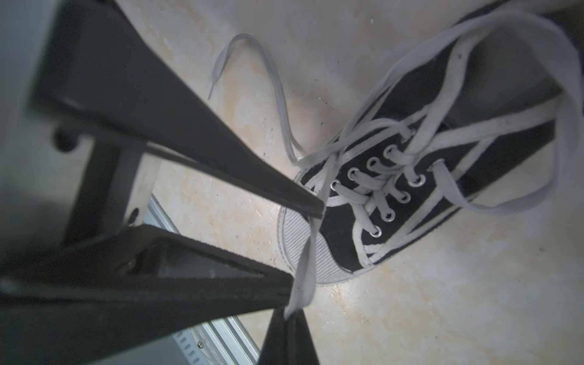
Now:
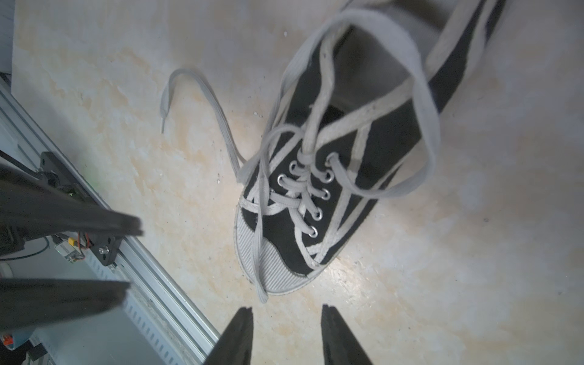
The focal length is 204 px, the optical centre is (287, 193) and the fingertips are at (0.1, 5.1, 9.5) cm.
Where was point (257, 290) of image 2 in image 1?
[298, 277]
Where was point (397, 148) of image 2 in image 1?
[506, 167]
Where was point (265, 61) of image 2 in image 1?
[343, 46]
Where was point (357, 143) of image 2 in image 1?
[470, 154]
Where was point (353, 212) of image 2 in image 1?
[431, 221]
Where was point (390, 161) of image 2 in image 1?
[493, 178]
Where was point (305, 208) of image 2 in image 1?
[374, 207]
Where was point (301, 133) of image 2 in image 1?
[405, 131]
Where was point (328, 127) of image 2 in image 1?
[450, 133]
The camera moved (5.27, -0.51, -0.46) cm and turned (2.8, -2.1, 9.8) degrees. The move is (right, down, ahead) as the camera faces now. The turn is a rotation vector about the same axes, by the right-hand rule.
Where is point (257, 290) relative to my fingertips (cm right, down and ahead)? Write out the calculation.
Same point in image 1: (298, 277)
Lens distortion: small
Corrected for the turn = (298, 277) rotated by (-2.8, 2.1, -9.8) degrees = (321, 285)
Shift in x = 321 - 257 = 64 px
Pixels from centre = 321 - 287 = 34 px
Depth = (focal length * move right - pixels from centre * move ahead) / shift = (204 * 5.27 - 34 * (-0.46)) / 64 = (1075.08 - (-15.64)) / 64 = 1090.72 / 64 = 17.0 cm
Right of the camera: about -2.5 cm
Down from the camera: about 7.5 cm
From the fingertips = (right, down, depth) - fingertips = (-2.5, 7.5, 17.0) - (0.1, 5.1, 9.5) = (-2.6, 2.4, 7.5) cm
Would the fingertips close on that exact spot? no
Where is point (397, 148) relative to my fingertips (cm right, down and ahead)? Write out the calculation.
Same point in image 1: (506, 167)
Lens distortion: small
Corrected for the turn = (506, 167) rotated by (-2.8, 2.1, -9.8) degrees = (513, 138)
Shift in x = 513 - 397 = 116 px
Pixels from centre = 513 - 287 = 226 px
Depth = (focal length * move right - pixels from centre * move ahead) / shift = (204 * 5.27 - 226 * (-0.46)) / 116 = (1075.08 - (-103.96)) / 116 = 1179.04 / 116 = 10.2 cm
Right of the camera = (x - centre x) * depth / focal length = (397 - 287) * 10.2 / 204 = 5.5 cm
Down from the camera = (y - centre y) * depth / focal length = (148 - 193) * 10.2 / 204 = -2.2 cm
From the fingertips = (right, down, depth) - fingertips = (5.5, -2.2, 10.2) - (0.1, 5.1, 9.5) = (5.4, -7.3, 0.7) cm
Would the fingertips close on that exact spot? no
